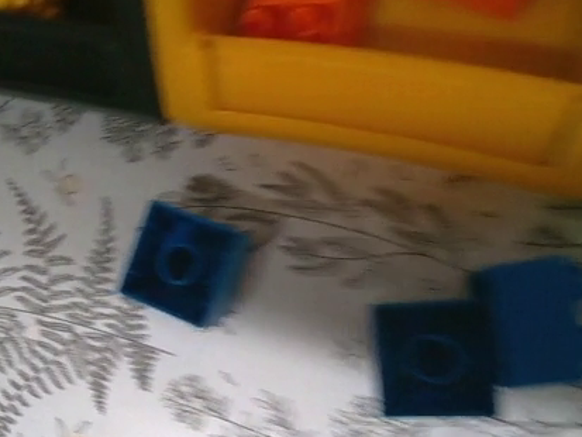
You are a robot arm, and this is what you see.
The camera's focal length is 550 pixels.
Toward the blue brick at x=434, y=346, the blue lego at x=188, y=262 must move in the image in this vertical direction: down.
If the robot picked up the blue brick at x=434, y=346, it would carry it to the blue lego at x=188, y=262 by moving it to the left in the frame.
